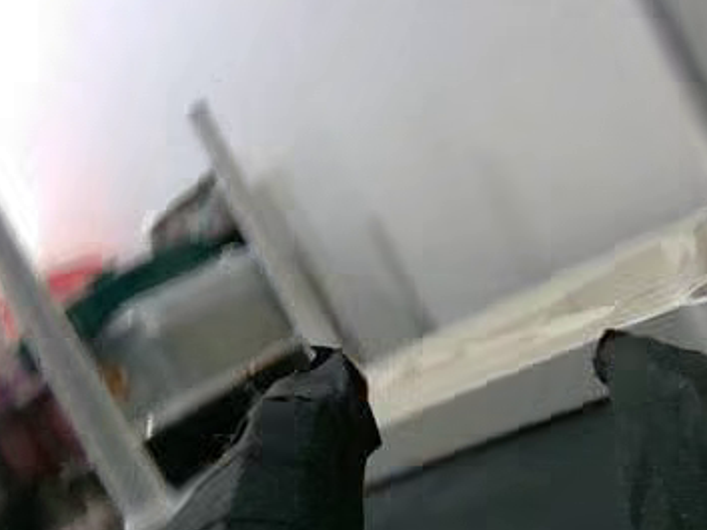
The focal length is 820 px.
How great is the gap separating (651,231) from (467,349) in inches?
11.04

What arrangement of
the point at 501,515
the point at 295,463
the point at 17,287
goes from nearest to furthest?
the point at 295,463, the point at 501,515, the point at 17,287

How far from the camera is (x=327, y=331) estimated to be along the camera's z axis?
91.6 centimetres

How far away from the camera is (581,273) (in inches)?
30.06

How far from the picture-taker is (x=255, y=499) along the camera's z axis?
0.237 feet

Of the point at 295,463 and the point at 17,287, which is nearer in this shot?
the point at 295,463

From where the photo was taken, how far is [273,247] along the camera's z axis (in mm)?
915

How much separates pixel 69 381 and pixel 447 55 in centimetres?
53.0

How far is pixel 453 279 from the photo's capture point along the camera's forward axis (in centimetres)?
99.3

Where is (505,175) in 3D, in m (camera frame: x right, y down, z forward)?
(0.171, -0.100, 0.905)

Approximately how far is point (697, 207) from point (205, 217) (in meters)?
0.718

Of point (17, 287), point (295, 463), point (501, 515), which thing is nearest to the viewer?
point (295, 463)

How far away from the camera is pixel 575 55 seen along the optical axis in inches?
32.01

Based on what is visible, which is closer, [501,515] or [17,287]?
[501,515]

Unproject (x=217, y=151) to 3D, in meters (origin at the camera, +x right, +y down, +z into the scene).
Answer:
(-0.147, -0.124, 0.913)

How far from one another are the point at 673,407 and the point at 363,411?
3.8 cm

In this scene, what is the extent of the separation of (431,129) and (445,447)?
0.520m

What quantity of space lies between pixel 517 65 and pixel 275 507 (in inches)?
33.11

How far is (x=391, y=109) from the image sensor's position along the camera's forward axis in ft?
3.211

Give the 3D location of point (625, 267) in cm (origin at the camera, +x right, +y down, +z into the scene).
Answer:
(23.6, 0.2, 68.5)

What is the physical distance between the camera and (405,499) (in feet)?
1.485

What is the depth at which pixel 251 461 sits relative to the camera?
0.256 feet
